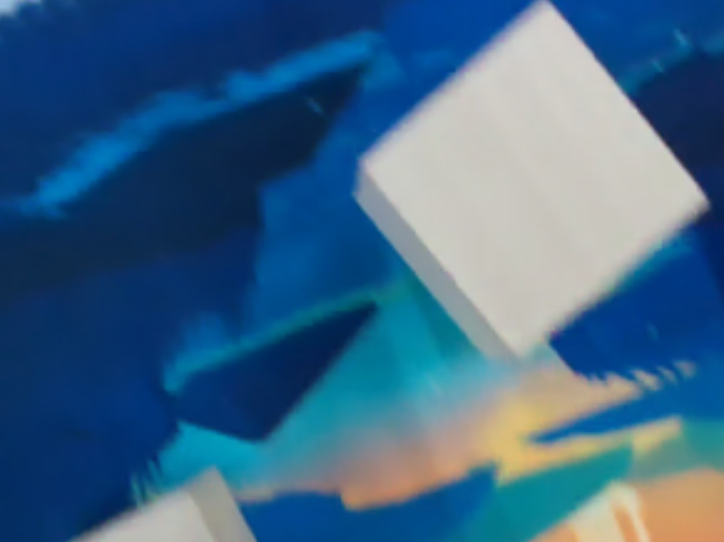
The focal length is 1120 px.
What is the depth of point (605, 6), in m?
0.328
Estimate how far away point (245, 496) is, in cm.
34.0
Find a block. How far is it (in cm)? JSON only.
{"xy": [526, 187], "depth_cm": 27.3}
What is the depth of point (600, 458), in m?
0.336
